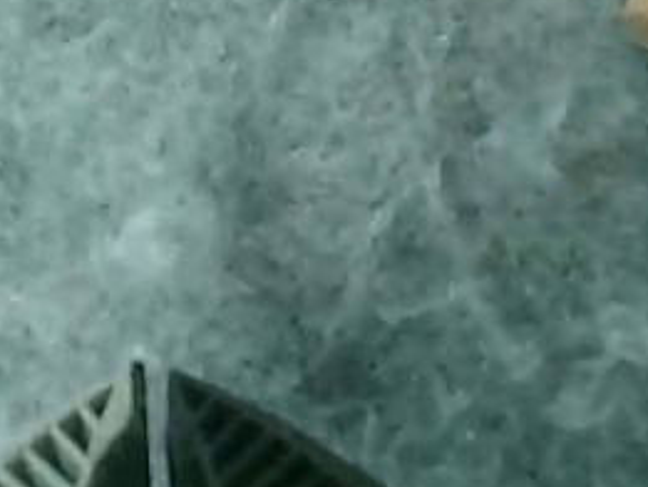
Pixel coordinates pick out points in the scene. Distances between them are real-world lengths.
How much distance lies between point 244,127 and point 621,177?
48 mm

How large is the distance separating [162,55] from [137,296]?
0.108ft

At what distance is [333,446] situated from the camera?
14.2 centimetres

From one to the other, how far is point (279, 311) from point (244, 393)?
1.1 centimetres

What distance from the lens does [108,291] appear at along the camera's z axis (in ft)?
0.48

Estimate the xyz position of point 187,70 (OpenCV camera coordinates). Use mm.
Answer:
(-18, -23, 150)

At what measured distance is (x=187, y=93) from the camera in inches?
5.92

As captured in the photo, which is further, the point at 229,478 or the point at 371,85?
the point at 371,85

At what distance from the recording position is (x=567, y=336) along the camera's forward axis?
141 mm

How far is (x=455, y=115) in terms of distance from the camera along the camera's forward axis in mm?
146

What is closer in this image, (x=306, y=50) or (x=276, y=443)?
(x=276, y=443)

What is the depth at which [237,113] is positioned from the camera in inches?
5.86

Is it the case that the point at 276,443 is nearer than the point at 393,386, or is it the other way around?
the point at 276,443

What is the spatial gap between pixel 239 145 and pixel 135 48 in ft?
0.07

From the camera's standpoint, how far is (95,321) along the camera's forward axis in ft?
0.48

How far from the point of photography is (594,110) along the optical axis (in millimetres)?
144

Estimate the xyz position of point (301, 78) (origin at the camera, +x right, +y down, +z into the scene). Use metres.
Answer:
(-0.003, -0.022, 0.147)

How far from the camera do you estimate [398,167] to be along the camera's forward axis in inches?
5.73

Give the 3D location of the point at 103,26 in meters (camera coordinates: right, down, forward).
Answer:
(-0.030, -0.030, 0.152)

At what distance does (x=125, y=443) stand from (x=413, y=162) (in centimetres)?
5.4
